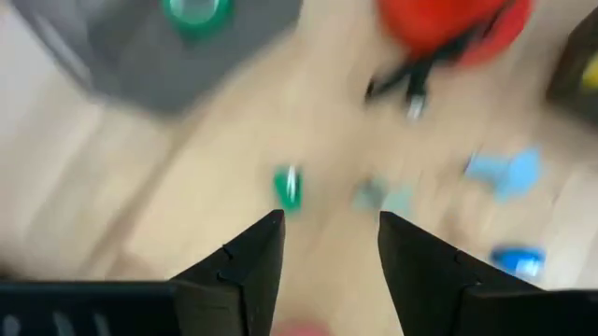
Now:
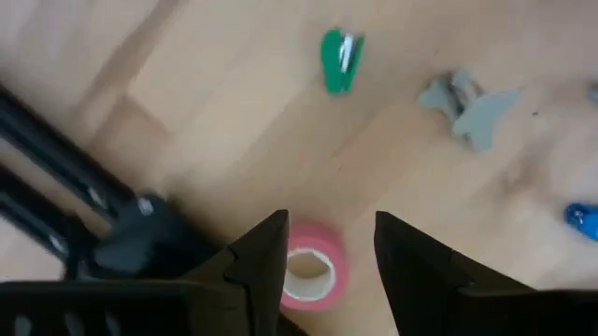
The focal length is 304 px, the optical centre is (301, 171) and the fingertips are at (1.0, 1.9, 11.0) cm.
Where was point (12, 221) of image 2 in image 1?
out of view
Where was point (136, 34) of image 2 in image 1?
[136, 196]
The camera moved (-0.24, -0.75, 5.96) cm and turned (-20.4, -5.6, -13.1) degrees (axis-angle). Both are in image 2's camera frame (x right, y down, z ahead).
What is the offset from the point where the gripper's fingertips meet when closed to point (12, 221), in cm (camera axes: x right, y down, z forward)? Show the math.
Same point in image 1: out of view, so can't triangulate
Depth by eye ~ 22.7 cm
Right of the camera ~ -21.9 cm
Down from the camera ~ 3.8 cm
Offset = (right, down, depth) - fingertips = (-21.9, 3.8, 22.7) - (1.0, 1.9, 11.0) = (-22.9, 1.9, 11.7) cm
Between the fingers? no
